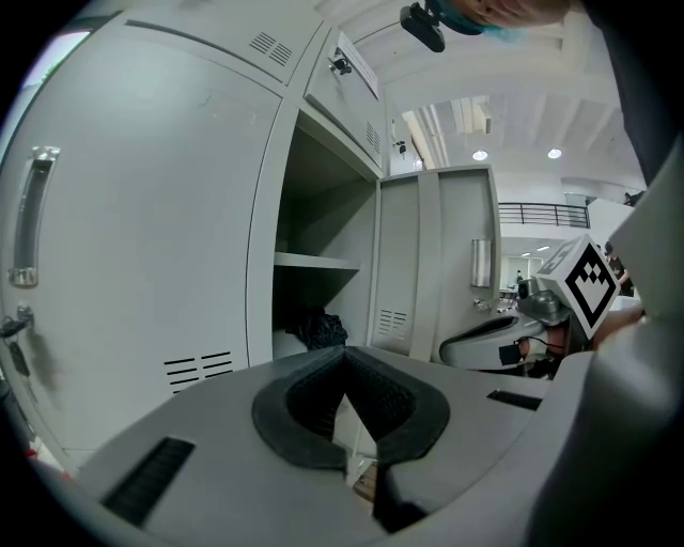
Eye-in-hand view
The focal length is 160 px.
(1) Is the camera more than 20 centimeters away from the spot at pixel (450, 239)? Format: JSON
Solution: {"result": true}
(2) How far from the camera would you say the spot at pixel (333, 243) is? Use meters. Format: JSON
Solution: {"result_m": 0.475}
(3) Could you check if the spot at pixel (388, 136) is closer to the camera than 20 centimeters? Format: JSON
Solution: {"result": false}
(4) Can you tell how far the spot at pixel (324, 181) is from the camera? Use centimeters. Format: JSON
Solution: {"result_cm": 43.4}
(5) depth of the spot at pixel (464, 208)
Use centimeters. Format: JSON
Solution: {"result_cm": 26.6}
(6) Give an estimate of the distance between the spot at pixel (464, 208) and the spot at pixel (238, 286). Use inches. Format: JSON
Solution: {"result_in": 15.5}
